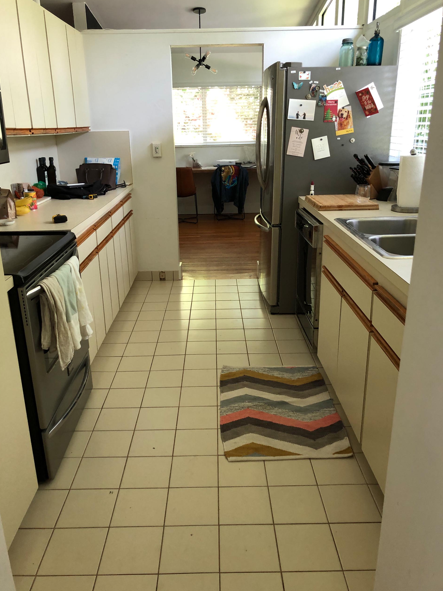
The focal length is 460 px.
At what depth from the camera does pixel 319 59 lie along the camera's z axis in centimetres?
371

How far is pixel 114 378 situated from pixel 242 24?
519 centimetres

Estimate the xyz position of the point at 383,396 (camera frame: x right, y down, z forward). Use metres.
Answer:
(0.56, 0.35, 1.60)

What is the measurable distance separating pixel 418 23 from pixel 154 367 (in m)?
2.56

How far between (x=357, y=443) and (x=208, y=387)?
0.84 m

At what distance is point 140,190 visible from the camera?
4.12 metres

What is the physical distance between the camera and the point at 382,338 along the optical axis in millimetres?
1604

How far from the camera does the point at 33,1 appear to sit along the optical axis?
8.95ft

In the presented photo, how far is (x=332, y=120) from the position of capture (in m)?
3.07

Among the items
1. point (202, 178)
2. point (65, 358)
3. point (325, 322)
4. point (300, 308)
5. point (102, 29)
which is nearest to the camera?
point (65, 358)

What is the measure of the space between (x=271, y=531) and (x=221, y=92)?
699 cm

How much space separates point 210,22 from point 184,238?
2.69 meters

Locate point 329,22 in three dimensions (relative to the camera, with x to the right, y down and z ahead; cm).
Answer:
(114, -287, 484)

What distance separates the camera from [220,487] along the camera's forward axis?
181 cm

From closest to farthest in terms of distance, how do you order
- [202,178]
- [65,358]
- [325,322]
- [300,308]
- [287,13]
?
[65,358], [325,322], [300,308], [287,13], [202,178]

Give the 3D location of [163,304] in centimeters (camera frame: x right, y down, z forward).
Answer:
(-47, 8, 375)

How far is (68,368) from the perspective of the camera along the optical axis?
2.05 meters

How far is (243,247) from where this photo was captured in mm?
5540

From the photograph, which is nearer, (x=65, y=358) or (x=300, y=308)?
(x=65, y=358)

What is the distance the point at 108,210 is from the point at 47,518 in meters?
2.01

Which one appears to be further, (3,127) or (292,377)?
(292,377)

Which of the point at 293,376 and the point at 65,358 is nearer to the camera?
the point at 65,358

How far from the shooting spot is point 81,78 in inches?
144
